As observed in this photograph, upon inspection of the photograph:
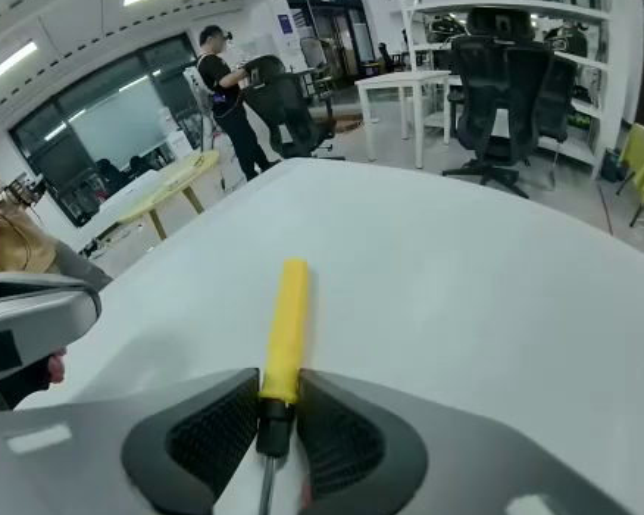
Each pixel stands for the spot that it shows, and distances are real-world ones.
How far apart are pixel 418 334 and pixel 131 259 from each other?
2871 mm

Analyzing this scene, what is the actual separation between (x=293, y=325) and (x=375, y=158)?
244.4 centimetres

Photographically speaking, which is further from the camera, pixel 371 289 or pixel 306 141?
pixel 306 141

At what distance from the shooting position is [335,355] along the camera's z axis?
0.13 m

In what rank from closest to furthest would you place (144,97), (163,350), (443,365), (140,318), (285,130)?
1. (443,365)
2. (163,350)
3. (140,318)
4. (285,130)
5. (144,97)

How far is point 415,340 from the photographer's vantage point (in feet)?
0.41

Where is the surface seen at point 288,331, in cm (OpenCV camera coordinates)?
(-1.7, 4.0, 11.5)

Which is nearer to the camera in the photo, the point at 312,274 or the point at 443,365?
the point at 443,365

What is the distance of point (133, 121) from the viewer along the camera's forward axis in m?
2.83

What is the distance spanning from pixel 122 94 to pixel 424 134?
498.8 cm

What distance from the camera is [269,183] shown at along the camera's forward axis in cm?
30.4

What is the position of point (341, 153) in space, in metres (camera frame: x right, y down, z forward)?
(0.259, -1.219, 2.530)

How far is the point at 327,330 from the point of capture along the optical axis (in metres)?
0.14

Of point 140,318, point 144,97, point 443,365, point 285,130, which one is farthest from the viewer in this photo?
point 144,97

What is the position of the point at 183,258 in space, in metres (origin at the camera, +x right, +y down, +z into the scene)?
(-0.160, 0.000, 0.225)

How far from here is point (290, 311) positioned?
0.12m

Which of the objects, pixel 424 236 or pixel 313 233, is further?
pixel 313 233

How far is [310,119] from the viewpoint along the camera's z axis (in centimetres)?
165.6

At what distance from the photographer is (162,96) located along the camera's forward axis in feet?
9.90

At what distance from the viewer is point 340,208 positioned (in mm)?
228

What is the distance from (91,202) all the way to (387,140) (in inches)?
190.01

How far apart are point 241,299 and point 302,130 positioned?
185.6 cm

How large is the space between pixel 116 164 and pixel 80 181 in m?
0.77
